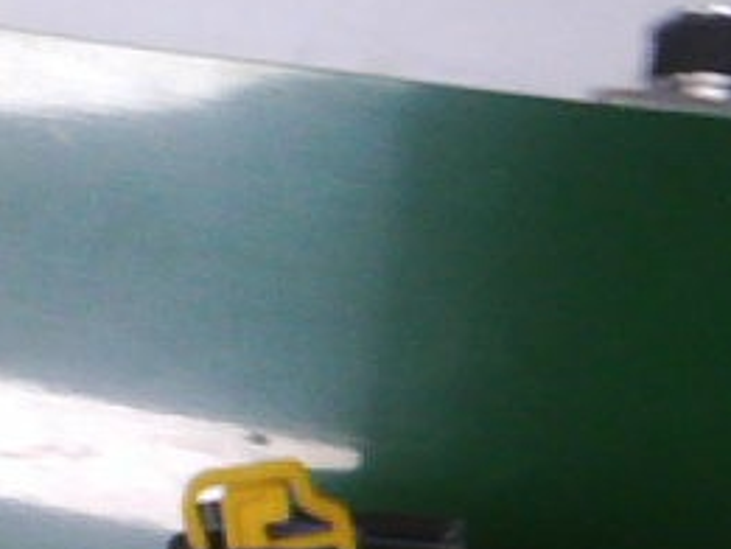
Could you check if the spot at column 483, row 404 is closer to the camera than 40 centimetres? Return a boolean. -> true
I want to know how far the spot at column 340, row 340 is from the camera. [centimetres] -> roughly 20.8 centimetres
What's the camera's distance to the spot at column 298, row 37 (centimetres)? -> roughly 29.2 centimetres
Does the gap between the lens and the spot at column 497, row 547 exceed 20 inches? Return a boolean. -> false
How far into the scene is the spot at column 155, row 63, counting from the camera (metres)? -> roughly 0.215 metres
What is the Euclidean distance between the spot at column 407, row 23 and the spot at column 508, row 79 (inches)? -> roughly 0.9 inches
